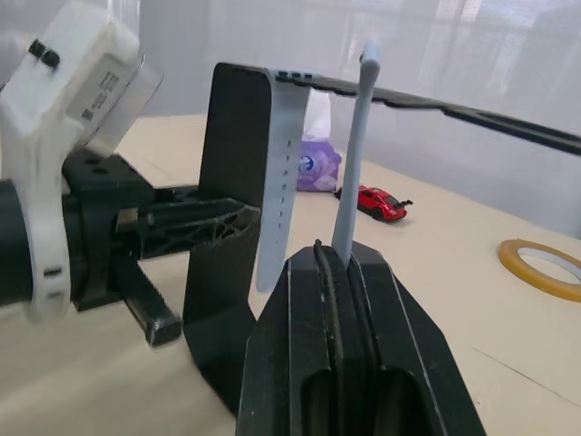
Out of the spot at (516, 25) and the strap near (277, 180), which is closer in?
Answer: strap near (277, 180)
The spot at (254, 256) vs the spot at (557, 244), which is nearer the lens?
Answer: spot at (254, 256)
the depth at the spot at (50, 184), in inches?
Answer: 4.7
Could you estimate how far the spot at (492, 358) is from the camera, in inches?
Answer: 10.9
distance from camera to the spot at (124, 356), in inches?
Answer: 8.5
